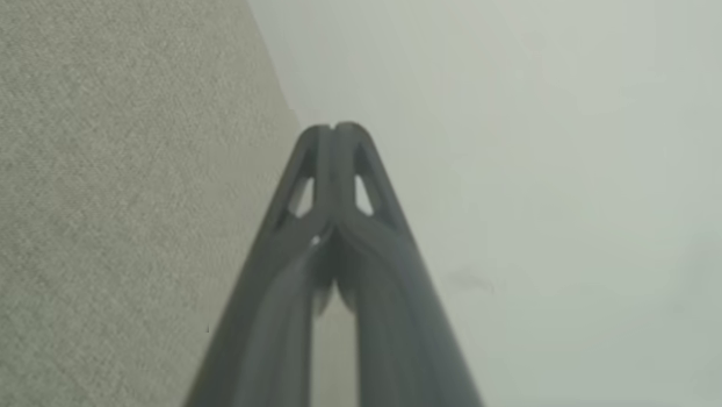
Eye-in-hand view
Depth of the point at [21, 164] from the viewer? About 18.1 cm.
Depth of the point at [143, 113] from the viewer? About 24.1 cm.
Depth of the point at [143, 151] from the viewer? About 23.9 cm.
